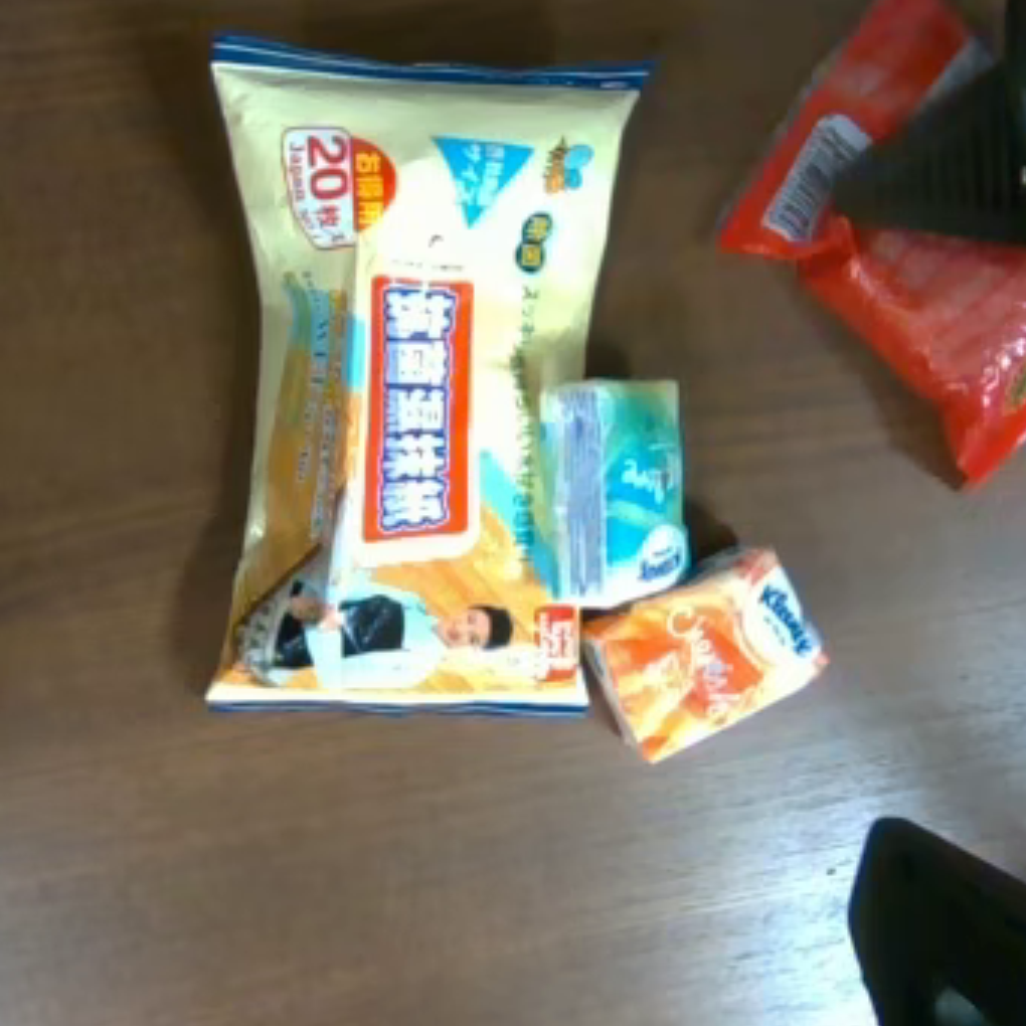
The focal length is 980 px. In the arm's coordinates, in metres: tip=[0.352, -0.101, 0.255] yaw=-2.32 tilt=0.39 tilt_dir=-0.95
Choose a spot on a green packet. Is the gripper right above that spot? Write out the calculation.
Green packet: at (608, 559)
Where the gripper would land: (320, 587)
Offset right in the image ≈ 0.093 m
Offset up in the image ≈ 0.010 m
Image right, in the arm's axes = (cos(yaw), sin(yaw)) = (cos(-2.32), sin(-2.32)) = (-0.681, -0.732)
Image up, in the arm's axes = (-sin(yaw), cos(yaw)) = (0.732, -0.681)
Move = offset right × image right + offset up × image up = 0.093 × (-0.681, -0.732) + 0.010 × (0.732, -0.681) = (-0.056, -0.075) m
Goal = tip + move = (0.352, -0.101) + (-0.056, -0.075) = (0.296, -0.176) m
Distance to move = √((-0.056)² + (-0.075)²) = 0.094 m
Lined up (within 0.02 m)? 0.094 ≥ 0.02, so no
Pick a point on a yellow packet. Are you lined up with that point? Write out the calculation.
Yellow packet: at (420, 170)
Where the gripper would land: (320, 587)
Offset right in the image ≈ 0.029 m
Offset up in the image ≈ 0.128 m
Image right, in the arm's axes = (cos(yaw), sin(yaw)) = (cos(-2.32), sin(-2.32)) = (-0.681, -0.732)
Image up, in the arm's axes = (-sin(yaw), cos(yaw)) = (0.732, -0.681)
Move = offset right × image right + offset up × image up = 0.029 × (-0.681, -0.732) + 0.128 × (0.732, -0.681) = (0.074, -0.108) m
Goal = tip + move = (0.352, -0.101) + (0.074, -0.108) = (0.426, -0.209) m
Distance to move = √(0.074² + (-0.108)²) = 0.131 m
Lined up (within 0.02 m)? 0.131 ≥ 0.02, so no
